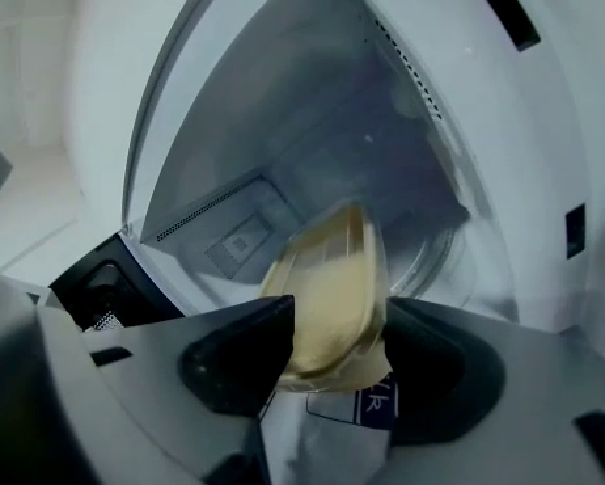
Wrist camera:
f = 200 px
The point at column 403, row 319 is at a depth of 3.1 inches.
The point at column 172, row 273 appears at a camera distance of 8.8 inches.
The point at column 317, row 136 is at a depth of 12.2 inches.
